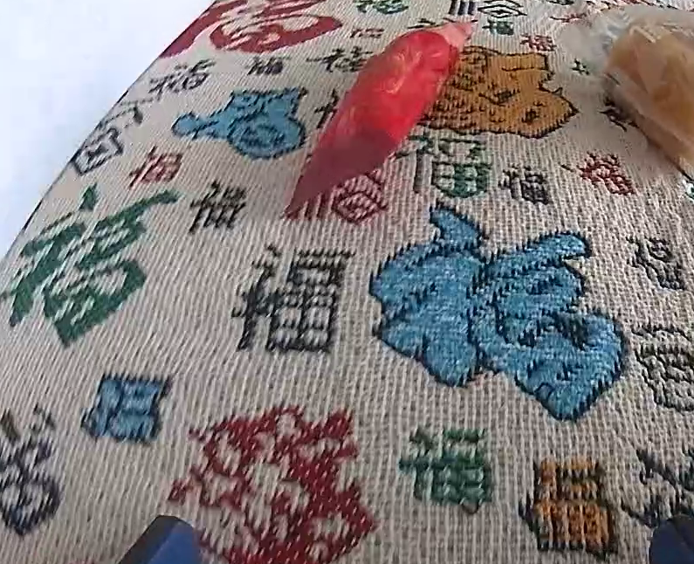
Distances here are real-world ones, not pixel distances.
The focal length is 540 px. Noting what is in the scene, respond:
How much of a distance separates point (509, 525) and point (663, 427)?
2.07 inches

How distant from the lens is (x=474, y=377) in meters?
0.137

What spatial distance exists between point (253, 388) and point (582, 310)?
0.319 feet

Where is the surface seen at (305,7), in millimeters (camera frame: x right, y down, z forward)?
(-32, -176, 312)

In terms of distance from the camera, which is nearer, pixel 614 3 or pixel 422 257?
pixel 422 257

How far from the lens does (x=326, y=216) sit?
180 mm

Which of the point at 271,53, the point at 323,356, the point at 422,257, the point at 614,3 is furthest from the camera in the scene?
the point at 614,3

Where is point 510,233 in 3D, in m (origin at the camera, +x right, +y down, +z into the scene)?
(0.053, -0.017, 0.172)

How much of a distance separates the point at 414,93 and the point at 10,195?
15.5 cm

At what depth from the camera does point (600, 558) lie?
0.333ft

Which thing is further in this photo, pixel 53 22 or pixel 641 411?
pixel 53 22

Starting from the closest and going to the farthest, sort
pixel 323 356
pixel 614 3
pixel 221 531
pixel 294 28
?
pixel 221 531 → pixel 323 356 → pixel 294 28 → pixel 614 3

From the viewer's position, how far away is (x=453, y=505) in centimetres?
11.5

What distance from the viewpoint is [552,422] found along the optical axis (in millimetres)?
126

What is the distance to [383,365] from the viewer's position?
0.458 ft

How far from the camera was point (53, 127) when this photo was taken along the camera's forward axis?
0.650 feet

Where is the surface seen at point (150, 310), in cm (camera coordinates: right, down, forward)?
(-6.0, 0.7, 15.7)

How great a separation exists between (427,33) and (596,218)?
10.9 cm

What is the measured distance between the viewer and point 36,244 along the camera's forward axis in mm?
182

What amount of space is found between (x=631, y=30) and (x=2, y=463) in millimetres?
284

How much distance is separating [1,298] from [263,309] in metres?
0.102

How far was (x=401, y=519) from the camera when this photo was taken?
113 millimetres
